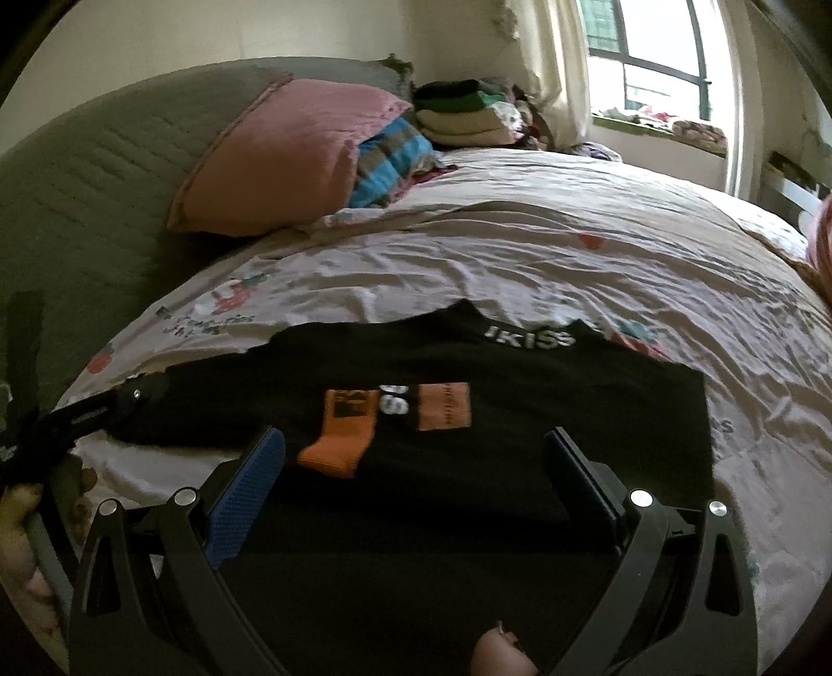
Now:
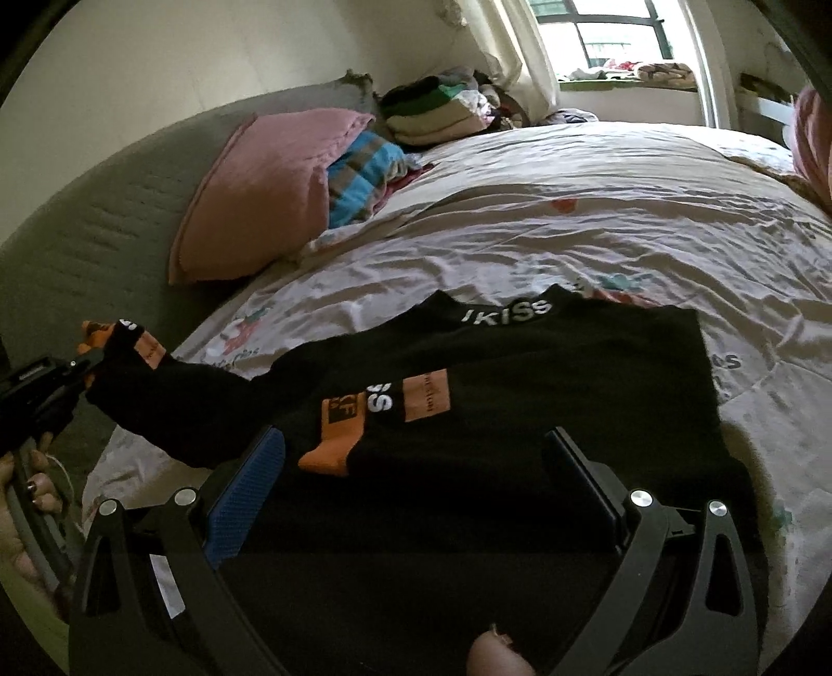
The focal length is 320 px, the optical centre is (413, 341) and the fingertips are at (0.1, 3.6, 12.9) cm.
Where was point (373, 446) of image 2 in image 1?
[380, 452]
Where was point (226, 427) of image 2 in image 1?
[216, 401]
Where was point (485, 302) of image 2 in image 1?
[507, 321]
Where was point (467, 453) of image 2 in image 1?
[484, 475]
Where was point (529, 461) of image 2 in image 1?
[544, 491]
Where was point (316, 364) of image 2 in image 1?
[321, 349]
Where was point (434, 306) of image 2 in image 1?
[457, 314]
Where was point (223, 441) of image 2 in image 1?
[210, 416]
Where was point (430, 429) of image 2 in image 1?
[443, 442]
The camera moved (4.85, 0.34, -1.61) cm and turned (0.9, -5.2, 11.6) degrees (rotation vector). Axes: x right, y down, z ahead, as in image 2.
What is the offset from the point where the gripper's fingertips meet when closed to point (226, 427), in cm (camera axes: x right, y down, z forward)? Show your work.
Same point in image 1: (216, 401)
Lens distortion: too large to triangulate
Estimated depth ≈ 27.1 cm
Right of the camera ≈ -18.6 cm
Down from the camera ≈ 8.6 cm
Offset = (right, down, depth) - fingertips = (-18.6, 8.6, 27.1) - (0.1, 3.6, 12.9) = (-18.7, 5.0, 14.2) cm
Between the fingers? no
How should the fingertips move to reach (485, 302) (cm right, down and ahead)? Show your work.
Same point in image 1: (507, 321)
Lens distortion: small
With the camera's turn undone = (507, 321) rotated by (-0.9, 5.2, -11.6) degrees = (533, 303)
Shift in x = 533 - 485 = 48 px
Pixels from centre = 533 - 413 = 120 px
Depth = (focal length × move right - pixels from centre × move ahead) / shift = (320 × 4.85 - 120 × (-1.61)) / 48 = (1552 - (-193.2)) / 48 = 1745.2 / 48 = 36.4 cm
Right of the camera ≈ 8.3 cm
Down from the camera ≈ -4.5 cm
Offset = (right, down, depth) - fingertips = (8.3, -4.5, 36.4) - (0.1, 3.6, 12.9) = (8.2, -8.1, 23.5) cm
Between the fingers? no
